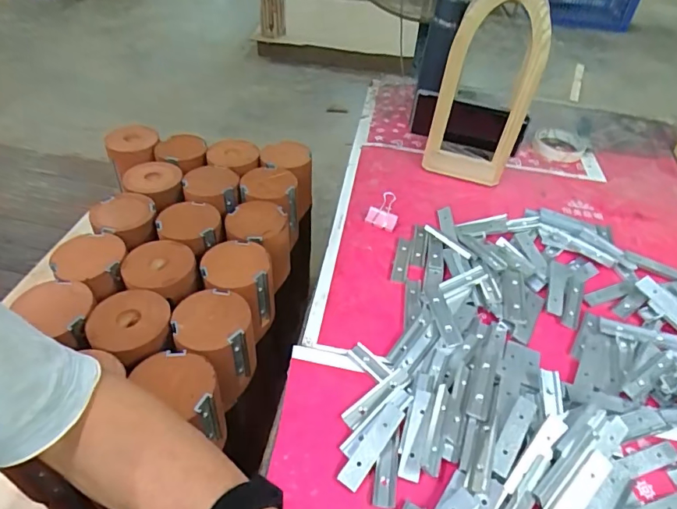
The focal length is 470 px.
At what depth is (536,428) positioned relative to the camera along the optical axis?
40.7 centimetres

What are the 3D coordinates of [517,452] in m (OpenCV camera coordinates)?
(0.152, 0.167, 0.394)

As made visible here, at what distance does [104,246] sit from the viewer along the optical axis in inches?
21.24

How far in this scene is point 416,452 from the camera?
40.0cm

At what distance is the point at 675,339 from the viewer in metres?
0.512

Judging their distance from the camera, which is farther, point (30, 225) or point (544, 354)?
point (30, 225)

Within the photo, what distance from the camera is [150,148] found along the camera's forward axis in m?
0.710

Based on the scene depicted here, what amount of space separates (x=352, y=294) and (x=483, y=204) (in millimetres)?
265

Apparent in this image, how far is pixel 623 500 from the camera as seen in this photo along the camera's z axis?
38.7 centimetres

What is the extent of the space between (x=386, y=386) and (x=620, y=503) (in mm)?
212

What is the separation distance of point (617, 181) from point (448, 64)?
383 millimetres

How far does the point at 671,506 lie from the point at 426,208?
1.373 ft

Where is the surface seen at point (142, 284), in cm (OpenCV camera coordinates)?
(-21.0, 3.2, 49.9)

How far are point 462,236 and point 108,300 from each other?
1.423 feet

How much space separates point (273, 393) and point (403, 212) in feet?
0.966

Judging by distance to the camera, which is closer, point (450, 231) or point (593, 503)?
point (593, 503)

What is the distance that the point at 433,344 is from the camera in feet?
1.575

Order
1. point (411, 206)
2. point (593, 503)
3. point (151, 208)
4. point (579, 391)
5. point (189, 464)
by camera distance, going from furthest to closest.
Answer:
point (411, 206) → point (151, 208) → point (579, 391) → point (593, 503) → point (189, 464)

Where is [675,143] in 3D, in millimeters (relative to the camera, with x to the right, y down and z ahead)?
(635, -210, 878)

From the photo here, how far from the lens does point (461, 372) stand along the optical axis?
1.497 ft

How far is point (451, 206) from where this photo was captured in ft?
2.180

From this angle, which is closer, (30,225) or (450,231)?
(450,231)

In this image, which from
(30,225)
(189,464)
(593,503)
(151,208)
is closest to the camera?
(189,464)
